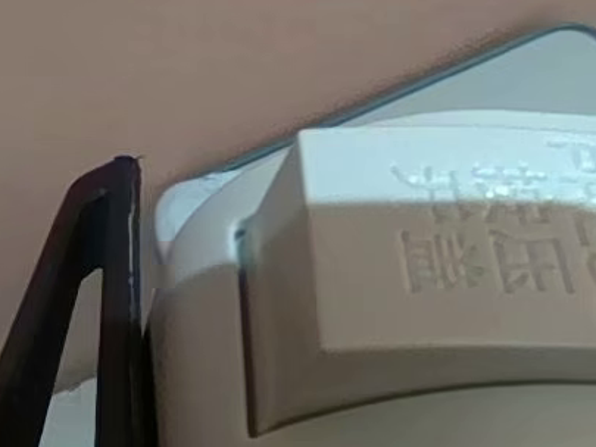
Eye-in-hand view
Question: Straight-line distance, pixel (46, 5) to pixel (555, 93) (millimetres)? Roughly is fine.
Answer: ~215mm

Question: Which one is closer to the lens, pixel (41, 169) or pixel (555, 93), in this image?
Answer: pixel (41, 169)

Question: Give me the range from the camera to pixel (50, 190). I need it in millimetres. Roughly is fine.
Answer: ~357mm

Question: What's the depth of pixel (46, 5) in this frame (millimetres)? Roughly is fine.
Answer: ~298mm

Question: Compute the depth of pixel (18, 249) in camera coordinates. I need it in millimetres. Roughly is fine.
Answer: ~372mm

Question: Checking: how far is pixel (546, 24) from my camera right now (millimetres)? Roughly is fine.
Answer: ~416mm

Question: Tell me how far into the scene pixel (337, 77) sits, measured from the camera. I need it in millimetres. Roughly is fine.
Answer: ~383mm

